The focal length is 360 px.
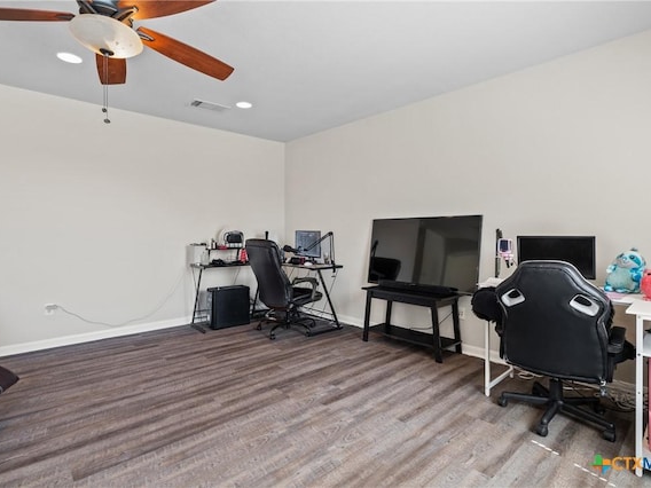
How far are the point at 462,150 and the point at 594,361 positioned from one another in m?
2.26

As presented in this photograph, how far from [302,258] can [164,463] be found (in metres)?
3.37

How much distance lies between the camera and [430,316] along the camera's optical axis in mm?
3943

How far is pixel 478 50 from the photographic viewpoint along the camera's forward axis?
112 inches

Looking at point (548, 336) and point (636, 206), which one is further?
point (636, 206)

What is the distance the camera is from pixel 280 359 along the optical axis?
3.48m

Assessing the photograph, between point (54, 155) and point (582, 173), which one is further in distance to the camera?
point (54, 155)

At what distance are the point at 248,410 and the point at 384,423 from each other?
935 mm

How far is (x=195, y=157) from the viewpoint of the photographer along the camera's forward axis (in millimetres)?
4858

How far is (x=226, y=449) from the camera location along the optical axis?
2040 mm

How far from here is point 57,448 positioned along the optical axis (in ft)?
6.70

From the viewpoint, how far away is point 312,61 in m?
3.00

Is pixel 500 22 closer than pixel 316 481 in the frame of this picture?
No

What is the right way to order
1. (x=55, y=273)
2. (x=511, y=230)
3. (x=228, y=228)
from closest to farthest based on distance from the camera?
(x=511, y=230) → (x=55, y=273) → (x=228, y=228)

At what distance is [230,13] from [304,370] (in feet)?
9.24

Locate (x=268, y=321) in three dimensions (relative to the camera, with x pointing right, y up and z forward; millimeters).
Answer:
(-776, -1056, 4872)

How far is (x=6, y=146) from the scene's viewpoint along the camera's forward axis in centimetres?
355

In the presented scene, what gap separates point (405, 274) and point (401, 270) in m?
0.06

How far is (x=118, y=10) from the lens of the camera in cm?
192

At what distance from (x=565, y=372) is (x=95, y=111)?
502 cm

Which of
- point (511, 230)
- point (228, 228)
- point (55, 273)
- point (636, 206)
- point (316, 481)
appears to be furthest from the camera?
point (228, 228)

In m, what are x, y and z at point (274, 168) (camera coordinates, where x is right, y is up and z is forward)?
(-0.82, 1.21, 5.73)

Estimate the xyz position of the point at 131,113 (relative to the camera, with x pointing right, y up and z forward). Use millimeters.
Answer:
(-2348, 1572, 4293)
